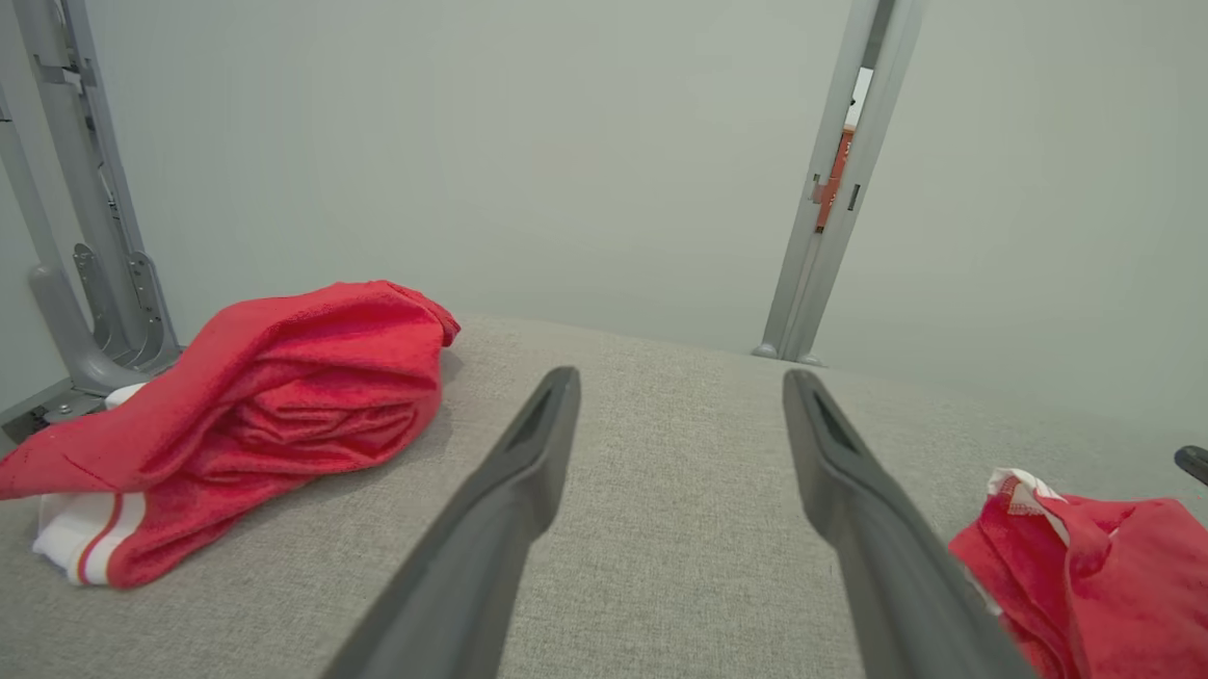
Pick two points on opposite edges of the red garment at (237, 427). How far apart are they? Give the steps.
Actual size ~ 8.0 cm
Edges: (193, 341), (272, 496)
Size in pixels = sqrt((272 - 193)**2 + (496 - 341)**2) = 174 px
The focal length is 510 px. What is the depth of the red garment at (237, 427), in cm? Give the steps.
Distance from the camera = focal length * actual size / size in pixels = 510 * 8.0 / 174 = 23.4 cm
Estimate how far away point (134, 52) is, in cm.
62.4
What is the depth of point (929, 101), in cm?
61.7
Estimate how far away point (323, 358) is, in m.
0.23
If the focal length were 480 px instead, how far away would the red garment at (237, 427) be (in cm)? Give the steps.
Distance from the camera = focal length * actual size / size in pixels = 480 * 8.0 / 174 = 22.1 cm
